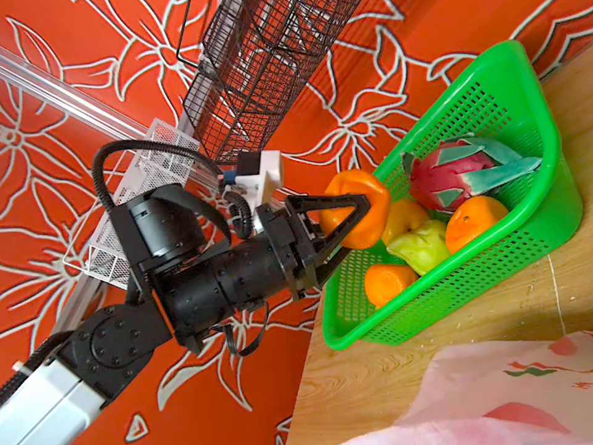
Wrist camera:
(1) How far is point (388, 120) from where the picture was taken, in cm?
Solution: That's 70.1cm.
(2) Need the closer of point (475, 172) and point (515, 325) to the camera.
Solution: Point (515, 325), I think.
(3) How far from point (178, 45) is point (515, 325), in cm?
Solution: It comes to 59.6cm.
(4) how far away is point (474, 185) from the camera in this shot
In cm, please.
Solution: About 46.6cm.
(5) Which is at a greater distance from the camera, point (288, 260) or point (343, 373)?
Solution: The more distant is point (343, 373).
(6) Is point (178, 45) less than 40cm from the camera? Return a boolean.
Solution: False
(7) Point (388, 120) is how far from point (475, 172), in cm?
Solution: My estimate is 26.4cm.
